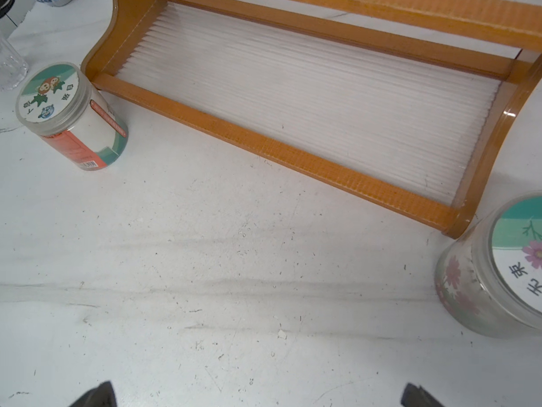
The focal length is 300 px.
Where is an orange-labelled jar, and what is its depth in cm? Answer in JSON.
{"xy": [72, 115], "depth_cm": 32.3}
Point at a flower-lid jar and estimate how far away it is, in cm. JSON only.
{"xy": [539, 263], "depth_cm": 18.1}
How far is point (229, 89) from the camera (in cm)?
39.1
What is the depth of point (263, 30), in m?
0.413
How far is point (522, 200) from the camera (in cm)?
19.7
